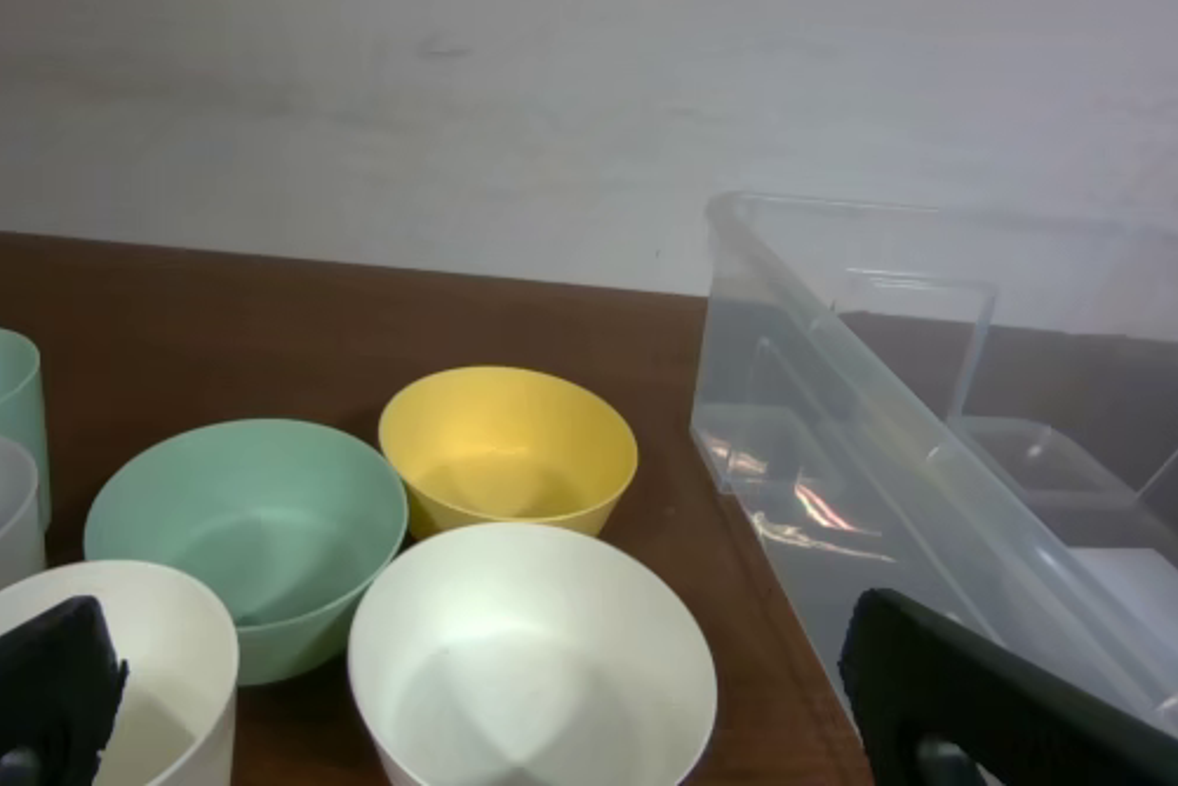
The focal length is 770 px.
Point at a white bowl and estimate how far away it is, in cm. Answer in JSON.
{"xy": [537, 671], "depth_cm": 28.8}
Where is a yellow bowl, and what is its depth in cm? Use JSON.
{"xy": [511, 448], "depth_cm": 40.9}
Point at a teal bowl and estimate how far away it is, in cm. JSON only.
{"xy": [259, 504], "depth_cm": 34.8}
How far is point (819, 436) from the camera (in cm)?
29.3
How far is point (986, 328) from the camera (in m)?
0.451
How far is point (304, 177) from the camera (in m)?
0.590
